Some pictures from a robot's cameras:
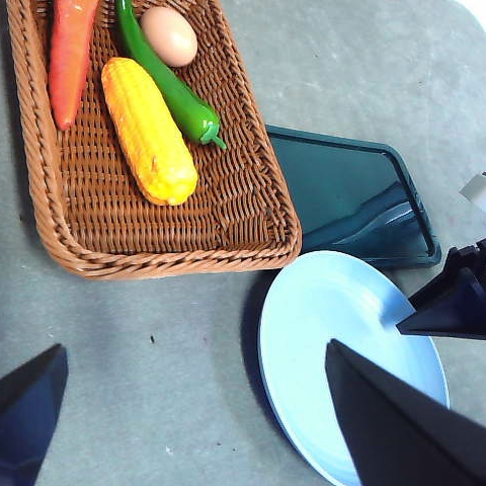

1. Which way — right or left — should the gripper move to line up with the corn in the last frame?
left
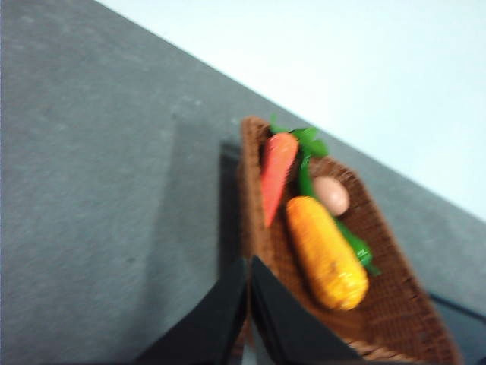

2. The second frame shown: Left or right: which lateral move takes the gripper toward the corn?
right
